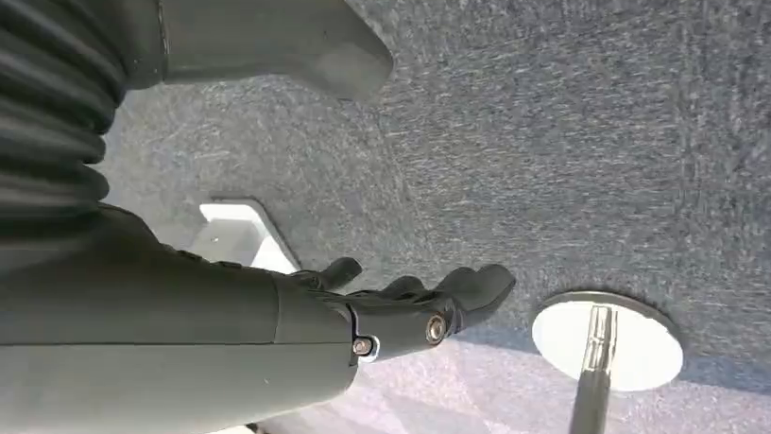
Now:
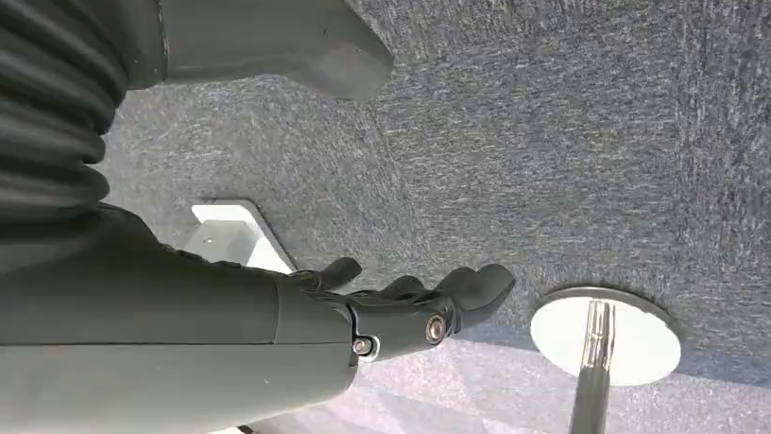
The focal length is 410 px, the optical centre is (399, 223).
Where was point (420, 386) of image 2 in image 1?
[424, 386]
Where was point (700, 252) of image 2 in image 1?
[702, 258]
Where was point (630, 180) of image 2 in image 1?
[631, 184]
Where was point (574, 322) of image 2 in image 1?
[576, 326]
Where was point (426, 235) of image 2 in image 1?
[428, 237]
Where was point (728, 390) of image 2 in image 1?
[731, 398]
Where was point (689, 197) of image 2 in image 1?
[690, 202]
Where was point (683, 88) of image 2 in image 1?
[684, 93]
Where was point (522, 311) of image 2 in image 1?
[524, 314]
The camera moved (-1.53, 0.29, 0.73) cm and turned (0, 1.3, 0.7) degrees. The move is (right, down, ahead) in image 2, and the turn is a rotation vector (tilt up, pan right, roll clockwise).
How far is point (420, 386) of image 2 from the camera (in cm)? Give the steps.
In image 1: (424, 386)
Lens distortion: small
Corrected for the turn = (424, 386) rotated by (0, -1.3, -0.7) degrees = (417, 386)
Shift in x = 417 − 420 = -3 px, too small to triangulate
Estimated depth ≈ 150.7 cm
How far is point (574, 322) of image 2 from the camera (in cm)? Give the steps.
In image 1: (576, 326)
Lens distortion: small
Corrected for the turn = (576, 326) rotated by (0, -1.3, -0.7) degrees = (566, 323)
Shift in x = 566 − 574 = -8 px, too small to triangulate
Estimated depth ≈ 90.3 cm
